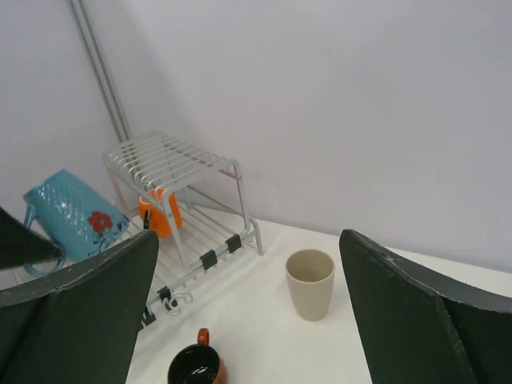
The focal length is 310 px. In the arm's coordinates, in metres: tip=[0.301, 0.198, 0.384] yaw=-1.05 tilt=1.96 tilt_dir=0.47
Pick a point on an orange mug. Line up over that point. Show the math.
Orange mug: at (198, 364)
Where the gripper would land: below the image
Gap right in the image: about -0.120 m
Gap up in the image: about 0.169 m
Image right, in the arm's axes = (cos(yaw), sin(yaw)) = (cos(-1.05), sin(-1.05)) = (0.498, -0.867)
Image up, in the arm's axes = (-sin(yaw), cos(yaw)) = (0.867, 0.498)
Move = gap right * image right + gap up * image up = -0.120 * (0.498, -0.867) + 0.169 * (0.867, 0.498) = (0.087, 0.188) m
Target = tip + move = (0.301, 0.198) + (0.087, 0.188) = (0.388, 0.386) m
Distance to move = sqrt(0.087^2 + 0.188^2) = 0.207 m
Lined up to begin with (within 0.02 m)? 0.207 >= 0.02, so no
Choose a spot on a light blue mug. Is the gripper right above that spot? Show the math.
Light blue mug: at (84, 224)
Where the gripper would land: below the image
Gap right in the image: about -0.204 m
Gap up in the image: about 0.181 m
Image right, in the arm's axes = (cos(yaw), sin(yaw)) = (cos(-1.05), sin(-1.05)) = (0.498, -0.867)
Image up, in the arm's axes = (-sin(yaw), cos(yaw)) = (0.867, 0.498)
Move = gap right * image right + gap up * image up = -0.204 * (0.498, -0.867) + 0.181 * (0.867, 0.498) = (0.055, 0.267) m
Target = tip + move = (0.301, 0.198) + (0.055, 0.267) = (0.356, 0.465) m
Distance to move = sqrt(0.055^2 + 0.267^2) = 0.273 m
Lined up (within 0.02 m)? 0.273 >= 0.02, so no
